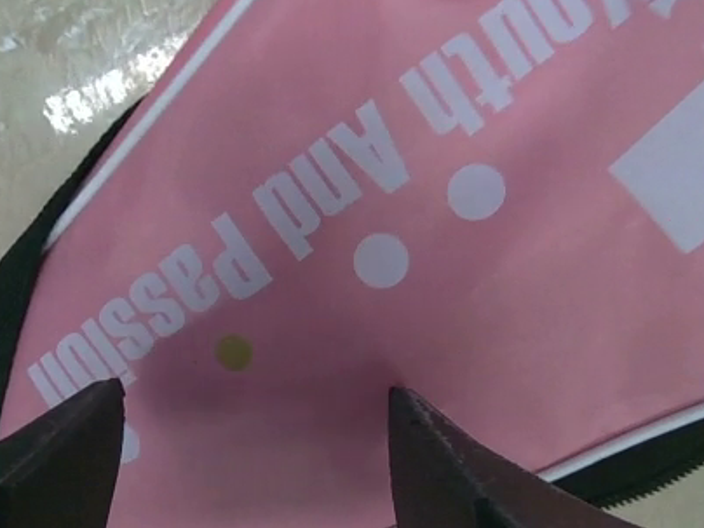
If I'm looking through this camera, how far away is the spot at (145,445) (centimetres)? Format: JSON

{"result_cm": 16.9}

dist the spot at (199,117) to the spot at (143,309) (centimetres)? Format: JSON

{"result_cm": 4.9}

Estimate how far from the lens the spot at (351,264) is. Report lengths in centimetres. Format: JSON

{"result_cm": 15.7}

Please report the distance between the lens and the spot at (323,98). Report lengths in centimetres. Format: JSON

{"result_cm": 15.3}

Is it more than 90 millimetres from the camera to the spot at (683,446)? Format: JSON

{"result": true}

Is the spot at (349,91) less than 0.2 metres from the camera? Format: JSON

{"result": true}

